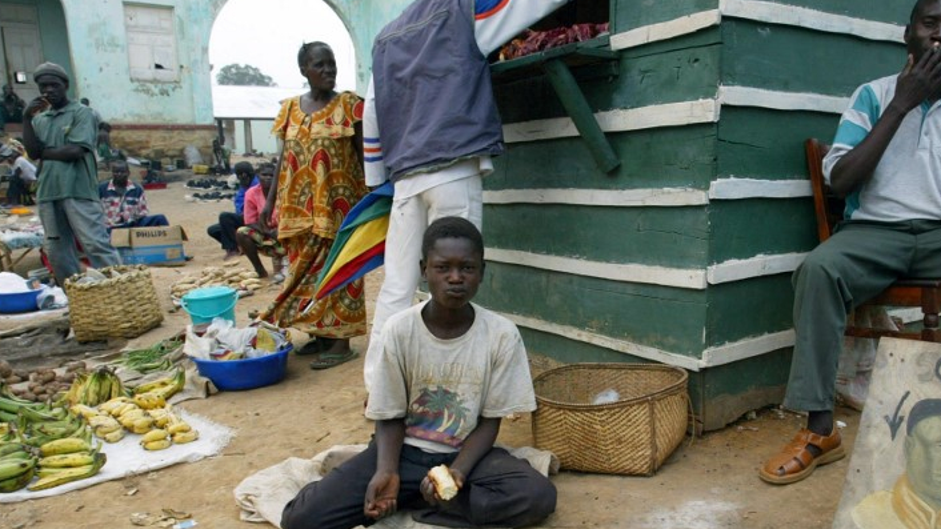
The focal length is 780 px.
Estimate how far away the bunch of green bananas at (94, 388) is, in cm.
470.3
